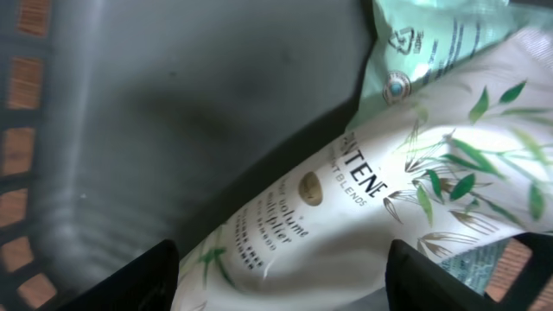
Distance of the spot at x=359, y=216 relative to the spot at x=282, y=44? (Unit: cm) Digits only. 9.0
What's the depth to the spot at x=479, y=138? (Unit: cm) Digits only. 8.6
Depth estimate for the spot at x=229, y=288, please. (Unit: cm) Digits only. 10.6
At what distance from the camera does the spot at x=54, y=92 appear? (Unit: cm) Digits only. 14.9
